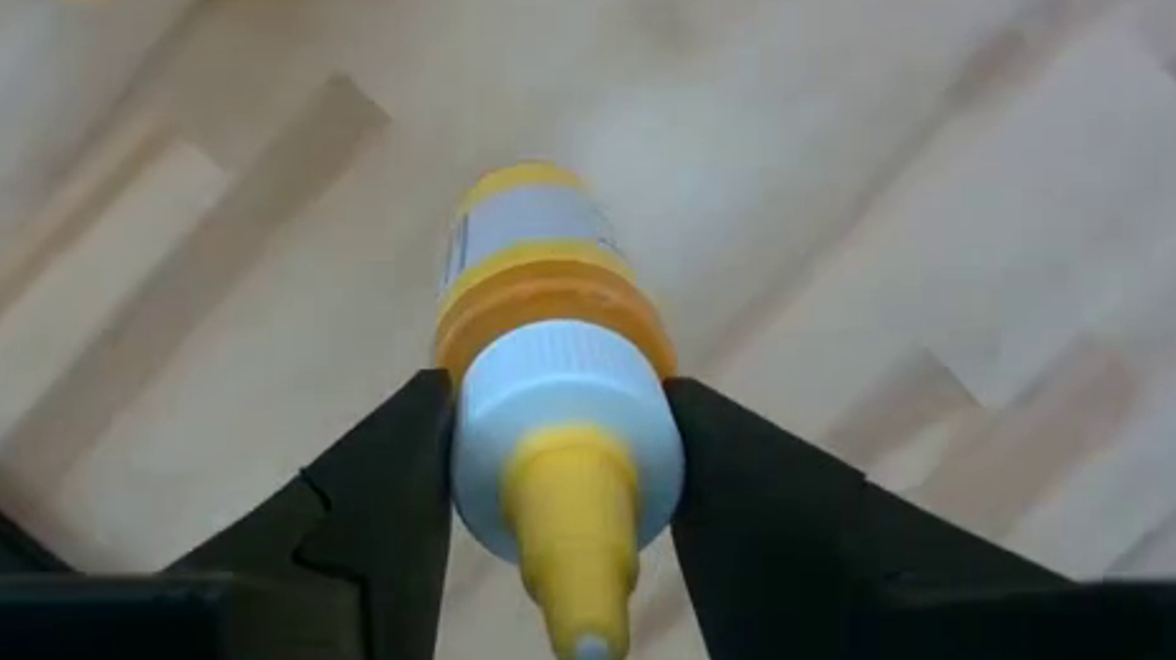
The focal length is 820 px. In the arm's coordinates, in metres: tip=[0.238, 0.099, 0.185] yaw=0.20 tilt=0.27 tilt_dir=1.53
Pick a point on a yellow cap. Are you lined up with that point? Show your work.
Yellow cap: at (572, 474)
Spot straight below the gripper: (558, 408)
Gap right in the image ≈ -0.002 m
Gap up in the image ≈ -0.001 m
Image right, in the arm's axes = (cos(yaw), sin(yaw)) = (cos(0.20), sin(0.20)) = (0.980, 0.199)
Image up, in the arm's axes = (-sin(yaw), cos(yaw)) = (-0.199, 0.980)
Move = gap right × image right + gap up × image up = -0.002 × (0.980, 0.199) + (-0.001) × (-0.199, 0.980) = (-0.002, -0.001) m
Goal = tip + move = (0.238, 0.099) + (-0.002, -0.001) = (0.236, 0.098) m
Length of the move = √((-0.002)² + (-0.001)²) = 0.002 m
Lined up (within 0.02 m)? 0.002 < 0.02, so yes
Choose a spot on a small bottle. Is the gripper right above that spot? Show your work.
Small bottle: at (552, 337)
Spot straight below the gripper: (558, 408)
Gap right in the image ≈ -0.002 m
Gap up in the image ≈ 0.012 m
Image right, in the arm's axes = (cos(yaw), sin(yaw)) = (cos(0.20), sin(0.20)) = (0.980, 0.199)
Image up, in the arm's axes = (-sin(yaw), cos(yaw)) = (-0.199, 0.980)
Move = gap right × image right + gap up × image up = -0.002 × (0.980, 0.199) + 0.012 × (-0.199, 0.980) = (-0.004, 0.011) m
Goal = tip + move = (0.238, 0.099) + (-0.004, 0.011) = (0.234, 0.110) m
Length of the move = √((-0.004)² + 0.011²) = 0.012 m
Lined up (within 0.02 m)? 0.012 < 0.02, so yes
